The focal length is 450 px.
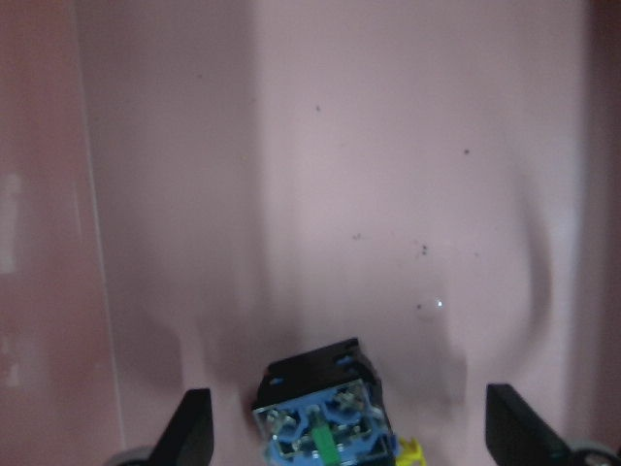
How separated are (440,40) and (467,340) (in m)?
0.096

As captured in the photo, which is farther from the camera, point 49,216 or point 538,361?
point 538,361

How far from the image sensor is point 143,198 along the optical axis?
0.483 ft

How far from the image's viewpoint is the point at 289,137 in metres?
0.143

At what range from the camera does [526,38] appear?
5.25 inches

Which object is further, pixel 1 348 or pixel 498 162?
pixel 498 162

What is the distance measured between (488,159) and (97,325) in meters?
0.138

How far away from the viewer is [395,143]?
141 millimetres

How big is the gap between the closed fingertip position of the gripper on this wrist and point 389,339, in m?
0.028

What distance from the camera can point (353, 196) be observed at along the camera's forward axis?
145 mm

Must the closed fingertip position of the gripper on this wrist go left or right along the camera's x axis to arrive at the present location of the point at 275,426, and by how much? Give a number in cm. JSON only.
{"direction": "left", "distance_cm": 2.3}

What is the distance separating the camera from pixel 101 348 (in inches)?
5.99

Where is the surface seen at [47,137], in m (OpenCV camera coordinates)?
(-0.076, -0.028, 0.129)

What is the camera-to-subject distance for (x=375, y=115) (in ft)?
0.460

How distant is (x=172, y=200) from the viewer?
5.80 inches

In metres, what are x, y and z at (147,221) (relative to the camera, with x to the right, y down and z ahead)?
(-0.054, -0.004, 0.149)

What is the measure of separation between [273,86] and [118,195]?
61 mm

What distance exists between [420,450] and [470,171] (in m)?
0.097

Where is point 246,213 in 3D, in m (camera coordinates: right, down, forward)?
(-0.021, -0.007, 0.148)

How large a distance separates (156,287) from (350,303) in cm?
6.6

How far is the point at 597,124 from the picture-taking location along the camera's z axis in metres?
0.136

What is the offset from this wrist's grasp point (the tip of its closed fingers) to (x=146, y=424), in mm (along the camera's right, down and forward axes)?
(-72, 10, 1)

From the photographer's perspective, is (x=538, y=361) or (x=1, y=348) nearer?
(x=1, y=348)

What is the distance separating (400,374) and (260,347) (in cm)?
4.9
